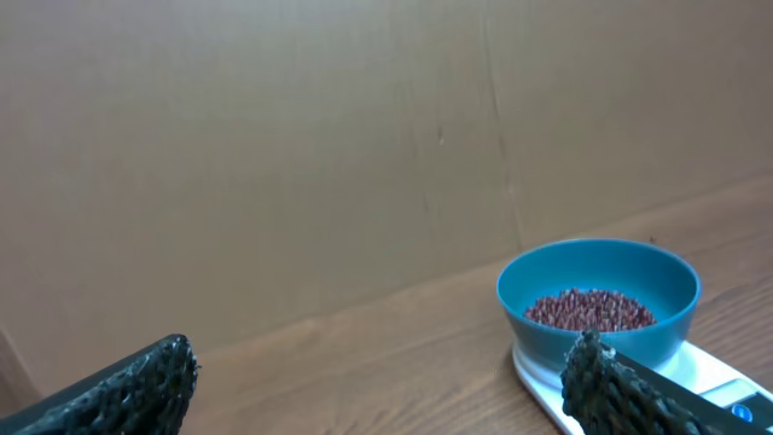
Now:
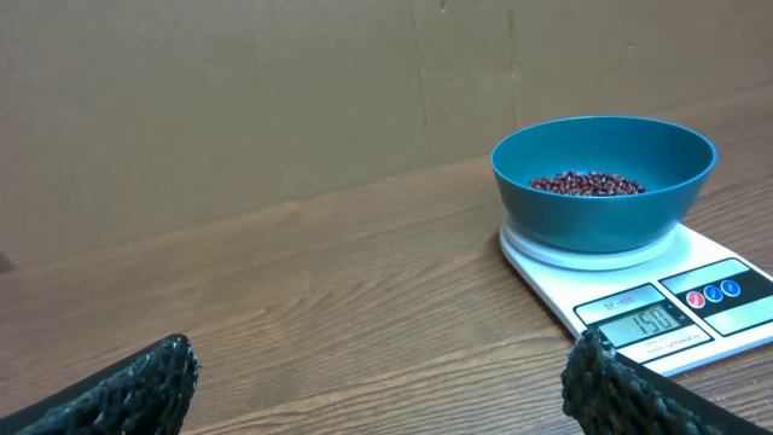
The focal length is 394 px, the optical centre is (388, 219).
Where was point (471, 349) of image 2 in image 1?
out of view
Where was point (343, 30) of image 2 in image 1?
[355, 165]
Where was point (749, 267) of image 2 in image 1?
[756, 389]
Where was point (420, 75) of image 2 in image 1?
[426, 197]
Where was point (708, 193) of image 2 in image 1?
[708, 302]
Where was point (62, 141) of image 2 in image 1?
[103, 276]
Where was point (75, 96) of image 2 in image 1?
[119, 236]
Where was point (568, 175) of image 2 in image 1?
[571, 293]
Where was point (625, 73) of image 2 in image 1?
[612, 180]
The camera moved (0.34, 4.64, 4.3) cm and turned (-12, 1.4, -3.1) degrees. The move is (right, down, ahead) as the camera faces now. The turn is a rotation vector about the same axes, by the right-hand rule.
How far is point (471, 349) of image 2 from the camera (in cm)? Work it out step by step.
Match in image 1: out of view, so can't triangulate
Estimated depth ~ 30.3 cm
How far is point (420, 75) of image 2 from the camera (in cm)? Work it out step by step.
Match in image 1: (426, 197)
Lens distortion: small
Without the rotation = (426, 197) rotated by (12, -1.4, 3.1) degrees = (421, 114)
Parallax in y = 114 - 75 = 39 px
Pixels from centre = 114 - 219 = -105 px
Depth = (focal length * move down - pixels from centre * move ahead) / parallax = (394 * 4.64 - (-105) * 4.3) / 39 = (1828.16 - (-451.5)) / 39 = 2279.66 / 39 = 58.5 cm
